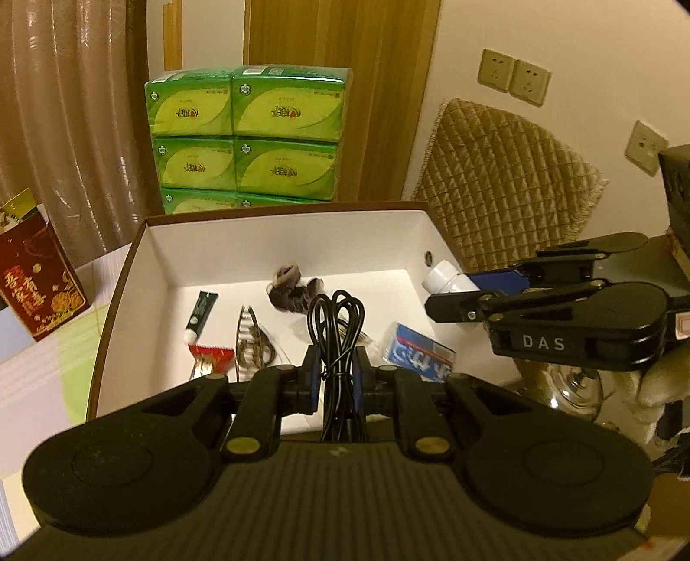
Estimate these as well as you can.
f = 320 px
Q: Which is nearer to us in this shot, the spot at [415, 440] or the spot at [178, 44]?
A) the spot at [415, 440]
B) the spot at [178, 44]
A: A) the spot at [415, 440]
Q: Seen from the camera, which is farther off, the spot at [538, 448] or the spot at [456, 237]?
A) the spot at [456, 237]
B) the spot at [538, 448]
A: A) the spot at [456, 237]
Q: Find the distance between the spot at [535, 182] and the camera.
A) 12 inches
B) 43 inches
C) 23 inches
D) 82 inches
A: C) 23 inches
